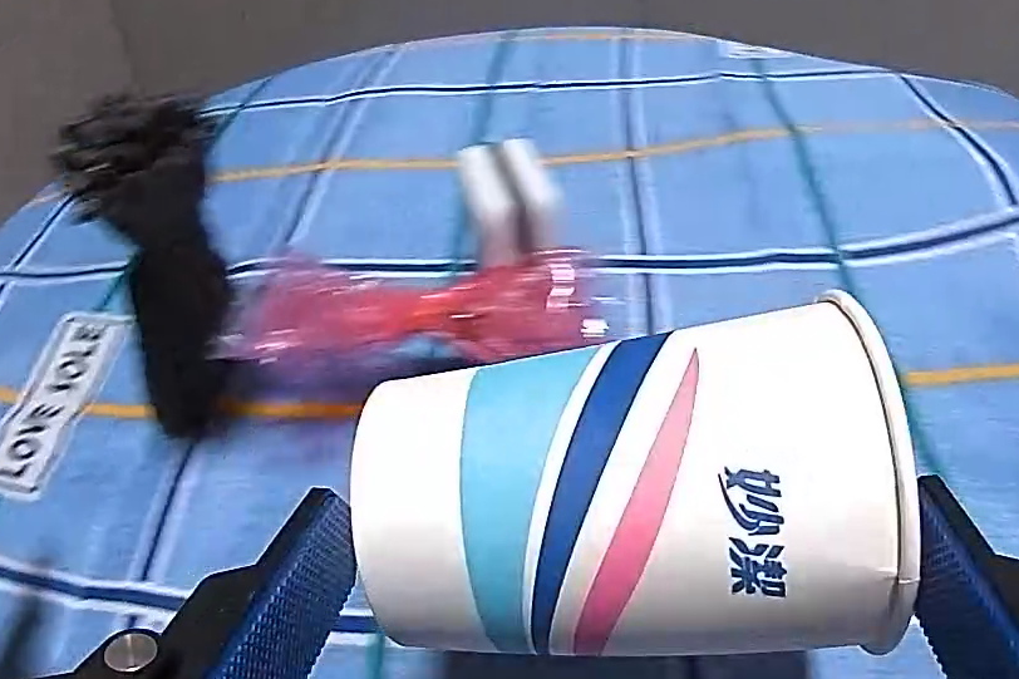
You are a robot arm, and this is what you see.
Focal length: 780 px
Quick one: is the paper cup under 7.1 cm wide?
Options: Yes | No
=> Yes
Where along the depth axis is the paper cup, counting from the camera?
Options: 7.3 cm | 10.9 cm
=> 10.9 cm
